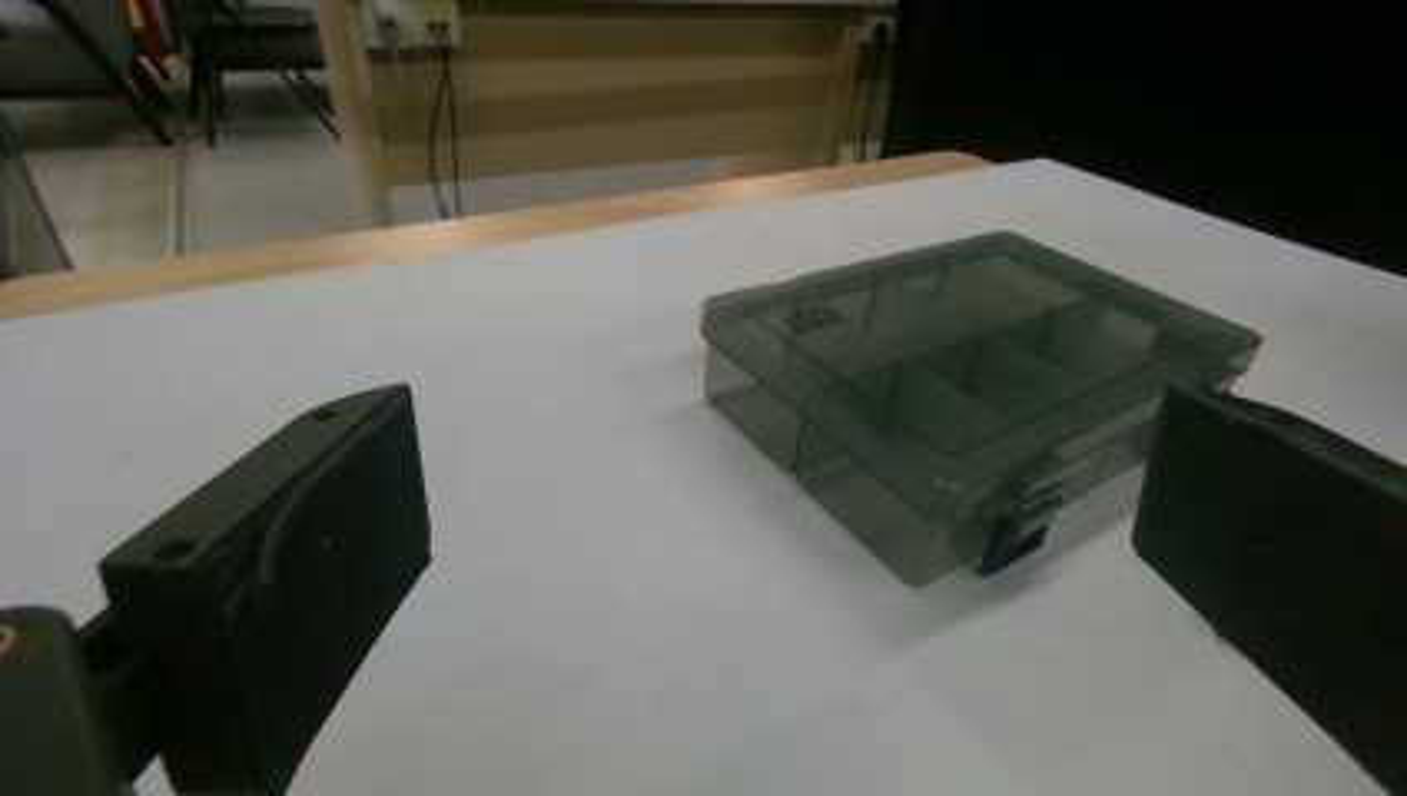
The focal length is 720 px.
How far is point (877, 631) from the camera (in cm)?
21.8
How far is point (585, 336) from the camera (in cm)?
35.1
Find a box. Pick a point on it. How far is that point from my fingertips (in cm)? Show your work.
Where the fingertips would meet: at (767, 410), depth: about 11.2 cm
Box: at (944, 373), depth: about 28.2 cm
Forward = object depth - fingertip depth = 28.2 - 11.2 = 17.0 cm
Right of the fingertips: about 8.4 cm
Down from the fingertips: about -1.2 cm
Total distance = sqrt(forward^2 + right^2 + down^2) = sqrt(17.0^2 + 8.4^2 + (-1.2)^2) = 19.0 cm
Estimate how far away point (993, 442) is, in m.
0.227
